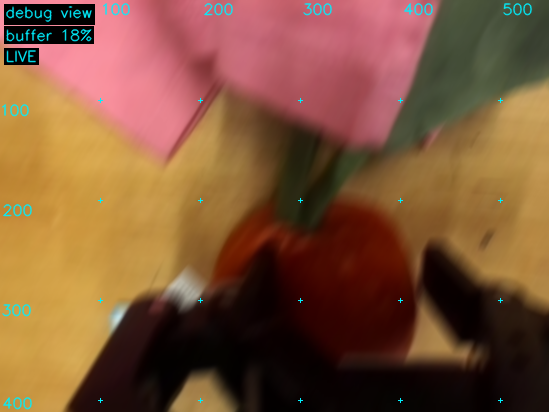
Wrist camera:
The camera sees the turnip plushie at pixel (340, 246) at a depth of 15.0cm.
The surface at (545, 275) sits 19.1cm from the camera.
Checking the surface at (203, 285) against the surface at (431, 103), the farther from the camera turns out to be the surface at (203, 285).
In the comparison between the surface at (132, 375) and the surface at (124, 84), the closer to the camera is the surface at (132, 375).
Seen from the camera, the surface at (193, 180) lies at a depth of 19.0cm.
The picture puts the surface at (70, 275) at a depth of 20.1cm.
